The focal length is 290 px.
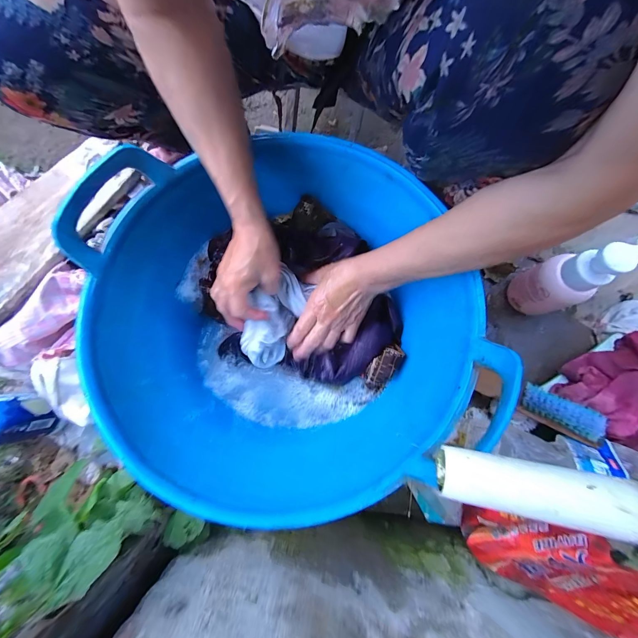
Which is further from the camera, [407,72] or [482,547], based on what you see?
[482,547]

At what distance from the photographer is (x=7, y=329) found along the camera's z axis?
388 mm

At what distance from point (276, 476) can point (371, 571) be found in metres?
0.152

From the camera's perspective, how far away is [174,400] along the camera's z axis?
1.192 feet

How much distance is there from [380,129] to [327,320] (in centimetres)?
48.8

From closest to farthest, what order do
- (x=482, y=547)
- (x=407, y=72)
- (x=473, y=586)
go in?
(x=407, y=72), (x=473, y=586), (x=482, y=547)

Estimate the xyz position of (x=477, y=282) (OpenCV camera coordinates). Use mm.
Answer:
(155, -36, 292)

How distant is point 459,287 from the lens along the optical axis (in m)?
0.312

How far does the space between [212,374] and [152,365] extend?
0.084 metres

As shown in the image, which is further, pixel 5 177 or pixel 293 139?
pixel 5 177

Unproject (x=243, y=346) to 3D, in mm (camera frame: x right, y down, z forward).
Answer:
(-103, 36, 390)

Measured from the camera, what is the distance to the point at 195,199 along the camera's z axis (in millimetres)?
363

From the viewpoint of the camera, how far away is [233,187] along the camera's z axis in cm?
29.2

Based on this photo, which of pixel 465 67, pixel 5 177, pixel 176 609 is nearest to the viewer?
pixel 465 67

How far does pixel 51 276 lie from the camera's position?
40.0cm

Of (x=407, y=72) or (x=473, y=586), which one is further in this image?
(x=473, y=586)

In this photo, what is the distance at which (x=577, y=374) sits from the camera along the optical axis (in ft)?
1.342

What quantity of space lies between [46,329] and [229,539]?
376mm

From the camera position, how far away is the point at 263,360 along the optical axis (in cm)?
39.8

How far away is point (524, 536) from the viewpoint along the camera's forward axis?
1.362ft

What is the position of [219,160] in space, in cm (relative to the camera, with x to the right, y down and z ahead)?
(-9.7, -15.4, 27.9)

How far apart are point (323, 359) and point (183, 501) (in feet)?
0.694

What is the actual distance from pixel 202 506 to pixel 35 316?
1.173 feet
